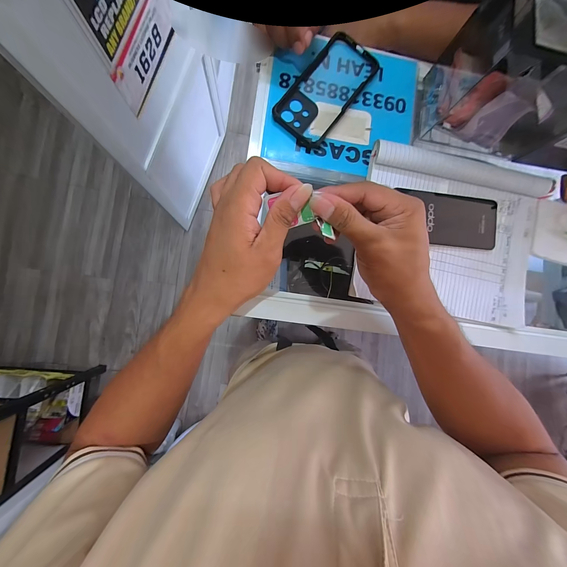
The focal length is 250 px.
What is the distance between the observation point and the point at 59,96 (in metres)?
0.460

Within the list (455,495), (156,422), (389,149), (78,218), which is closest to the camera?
(455,495)

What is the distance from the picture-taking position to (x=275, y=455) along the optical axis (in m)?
0.180

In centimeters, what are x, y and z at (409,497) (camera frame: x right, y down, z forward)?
(7.9, 13.4, 15.4)

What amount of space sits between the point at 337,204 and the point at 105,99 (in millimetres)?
669

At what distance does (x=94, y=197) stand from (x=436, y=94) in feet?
5.101

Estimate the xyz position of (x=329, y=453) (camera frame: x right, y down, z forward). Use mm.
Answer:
(35, 127, 184)

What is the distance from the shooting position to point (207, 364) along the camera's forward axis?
1290mm

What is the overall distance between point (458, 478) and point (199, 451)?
0.631 feet

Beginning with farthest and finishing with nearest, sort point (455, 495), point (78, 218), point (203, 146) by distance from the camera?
point (78, 218), point (203, 146), point (455, 495)

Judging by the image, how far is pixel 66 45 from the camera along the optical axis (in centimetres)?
44.4

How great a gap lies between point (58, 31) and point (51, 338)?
1.292m

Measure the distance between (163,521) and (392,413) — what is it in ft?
0.663

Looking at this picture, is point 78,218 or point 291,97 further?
point 78,218

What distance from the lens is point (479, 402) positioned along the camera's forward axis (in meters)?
0.253

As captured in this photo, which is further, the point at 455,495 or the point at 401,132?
the point at 401,132

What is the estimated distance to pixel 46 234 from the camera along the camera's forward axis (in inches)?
48.68

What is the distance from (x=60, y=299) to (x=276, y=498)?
1.534 metres

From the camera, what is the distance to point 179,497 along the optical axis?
162 millimetres

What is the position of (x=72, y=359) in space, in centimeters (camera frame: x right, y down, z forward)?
(-104.6, 37.5, 122.0)

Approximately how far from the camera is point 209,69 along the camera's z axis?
0.951m

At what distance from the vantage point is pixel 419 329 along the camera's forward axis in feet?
0.779

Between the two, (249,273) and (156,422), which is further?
(156,422)
